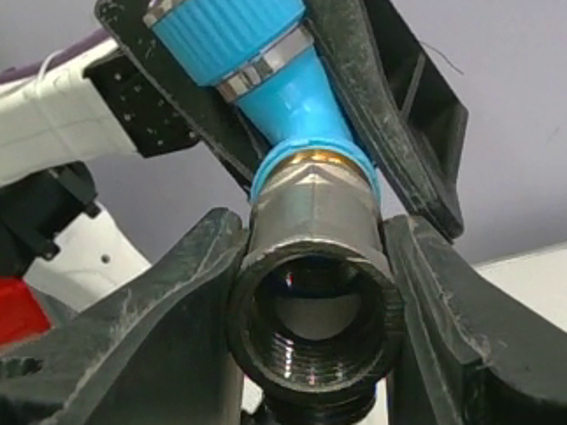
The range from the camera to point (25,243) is 0.55 meters.
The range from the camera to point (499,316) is 0.09 meters.
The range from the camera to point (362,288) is 0.12 meters.
